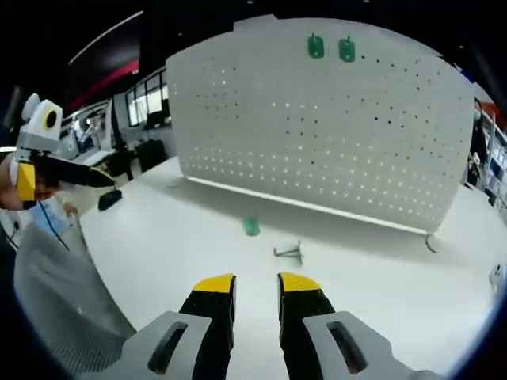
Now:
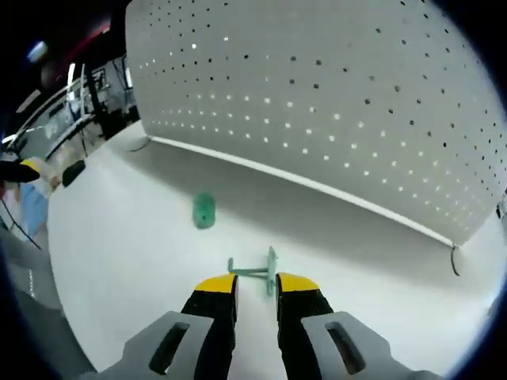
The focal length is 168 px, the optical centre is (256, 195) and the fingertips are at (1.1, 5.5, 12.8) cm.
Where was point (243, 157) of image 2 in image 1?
[263, 192]
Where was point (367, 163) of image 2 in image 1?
[349, 190]
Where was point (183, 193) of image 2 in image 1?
[229, 216]
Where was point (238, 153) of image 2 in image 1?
[259, 190]
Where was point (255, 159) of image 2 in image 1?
[271, 193]
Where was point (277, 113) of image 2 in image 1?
[284, 163]
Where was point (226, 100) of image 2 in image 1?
[249, 154]
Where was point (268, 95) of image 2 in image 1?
[276, 151]
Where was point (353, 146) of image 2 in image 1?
[336, 181]
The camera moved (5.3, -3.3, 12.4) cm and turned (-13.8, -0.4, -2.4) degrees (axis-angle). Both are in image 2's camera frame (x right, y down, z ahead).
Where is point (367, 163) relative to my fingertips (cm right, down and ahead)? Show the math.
In image 1: (349, 190)
Lens distortion: too large to triangulate
Depth ≈ 15.2 cm
Right of the camera ≈ 12.1 cm
Down from the camera ≈ -3.6 cm
Offset = (right, down, depth) − fingertips = (12.1, -3.6, 15.2) − (1.1, 5.5, 12.8) = (11.0, -9.1, 2.4) cm
If I closed now, would that point be between the fingertips? no
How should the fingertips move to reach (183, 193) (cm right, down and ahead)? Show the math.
In image 1: (229, 216)
Lens distortion: too large to triangulate
Depth ≈ 20.5 cm
Right of the camera ≈ -9.6 cm
Down from the camera ≈ -0.3 cm
Offset = (right, down, depth) − fingertips = (-9.6, -0.3, 20.5) − (1.1, 5.5, 12.8) = (-10.7, -5.8, 7.7) cm
If I closed now, would that point be between the fingertips? no
